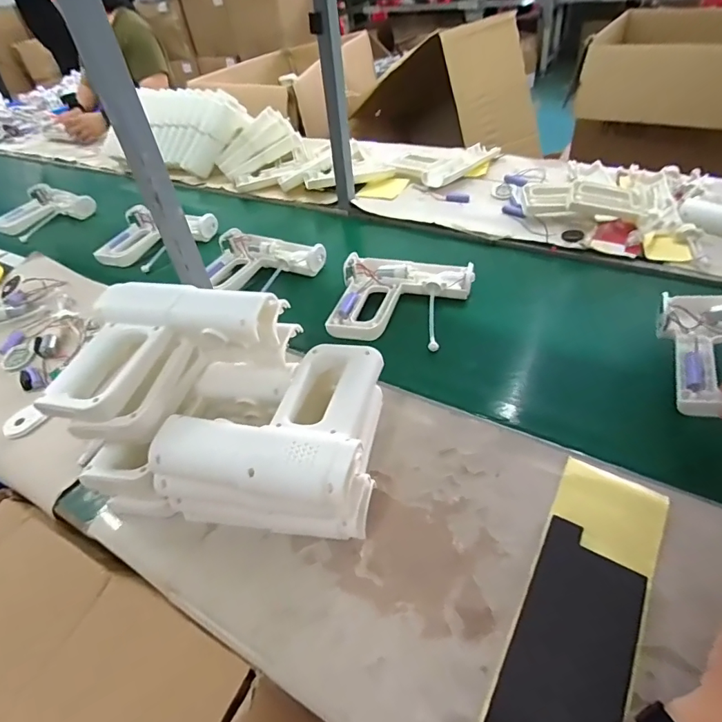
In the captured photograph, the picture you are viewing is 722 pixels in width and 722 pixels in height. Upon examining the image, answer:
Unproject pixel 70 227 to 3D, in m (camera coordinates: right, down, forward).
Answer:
(-0.751, -0.346, 1.169)

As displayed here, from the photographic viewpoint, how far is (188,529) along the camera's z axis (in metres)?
0.502

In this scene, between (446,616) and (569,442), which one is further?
(569,442)

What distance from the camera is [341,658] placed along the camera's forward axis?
0.399 metres

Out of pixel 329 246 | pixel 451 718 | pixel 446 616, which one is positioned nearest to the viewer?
pixel 451 718

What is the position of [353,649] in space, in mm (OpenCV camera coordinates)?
(-6, 258, 405)

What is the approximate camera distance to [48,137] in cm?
167.3

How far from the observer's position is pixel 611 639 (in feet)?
1.273

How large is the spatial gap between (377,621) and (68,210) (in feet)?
4.055

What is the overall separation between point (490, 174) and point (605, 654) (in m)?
0.930

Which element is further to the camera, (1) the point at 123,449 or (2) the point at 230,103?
(2) the point at 230,103

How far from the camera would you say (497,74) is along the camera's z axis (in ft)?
4.560

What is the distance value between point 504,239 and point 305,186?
47.6 centimetres

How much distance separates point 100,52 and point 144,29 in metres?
1.429

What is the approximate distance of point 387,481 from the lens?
1.691ft

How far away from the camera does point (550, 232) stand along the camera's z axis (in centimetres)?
84.0

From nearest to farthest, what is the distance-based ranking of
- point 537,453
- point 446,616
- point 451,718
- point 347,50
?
point 451,718, point 446,616, point 537,453, point 347,50

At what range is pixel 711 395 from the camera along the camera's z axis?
507 millimetres

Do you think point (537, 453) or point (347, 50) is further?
point (347, 50)

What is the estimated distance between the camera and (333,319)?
712 millimetres

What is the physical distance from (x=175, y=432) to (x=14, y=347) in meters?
0.519

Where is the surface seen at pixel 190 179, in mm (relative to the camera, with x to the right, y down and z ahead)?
(-456, -488, 1211)

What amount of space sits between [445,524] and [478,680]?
0.137 metres
